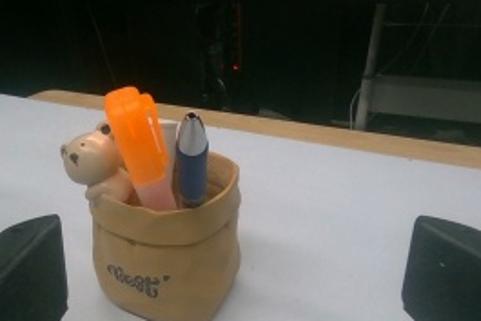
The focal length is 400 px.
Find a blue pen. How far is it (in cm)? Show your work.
Position in the image: (193, 158)
Opposite edges: (176, 160), (207, 160)
Apparent size = 207 - 176 = 31 px
True size ~ 1.1 cm
Depth = focal length * true size / apparent size = 400 * 1.1 / 31 = 14.2 cm
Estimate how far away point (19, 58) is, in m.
1.228
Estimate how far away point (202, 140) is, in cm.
12.8
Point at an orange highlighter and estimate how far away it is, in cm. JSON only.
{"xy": [140, 144], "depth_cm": 16.6}
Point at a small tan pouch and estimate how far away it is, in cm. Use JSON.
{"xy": [169, 258], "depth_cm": 18.7}
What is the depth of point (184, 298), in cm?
20.1
